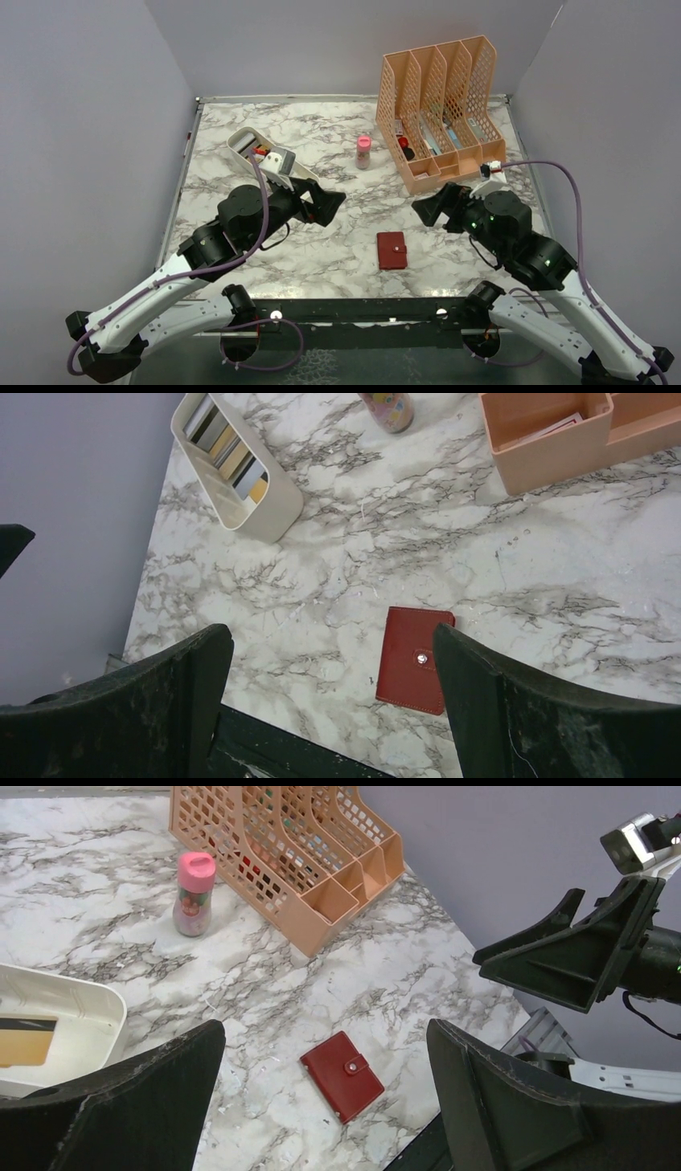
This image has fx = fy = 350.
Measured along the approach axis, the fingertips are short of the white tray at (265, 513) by twelve inches.
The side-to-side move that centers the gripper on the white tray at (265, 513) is four inches left.
